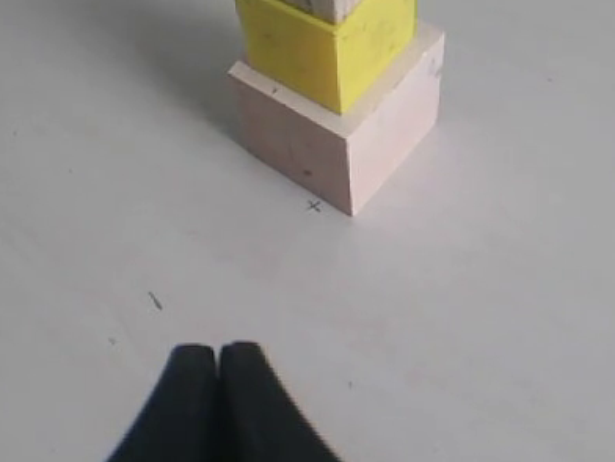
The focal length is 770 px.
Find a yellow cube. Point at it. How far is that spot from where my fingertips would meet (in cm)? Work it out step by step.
Where the fingertips would meet: at (218, 402), depth ≈ 12.0 cm
Yellow cube: at (330, 63), depth ≈ 35.5 cm
Ahead = object depth - fingertip depth = 35.5 - 12.0 = 23.5 cm
Right of the fingertips ≈ 5.4 cm
Down from the fingertips ≈ -8.9 cm
Total distance = sqrt(ahead^2 + right^2 + down^2) = sqrt(23.5^2 + 5.4^2 + (-8.9)^2) = 25.7 cm
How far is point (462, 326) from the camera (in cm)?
40.2
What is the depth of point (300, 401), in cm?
39.8
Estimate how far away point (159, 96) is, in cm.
51.8
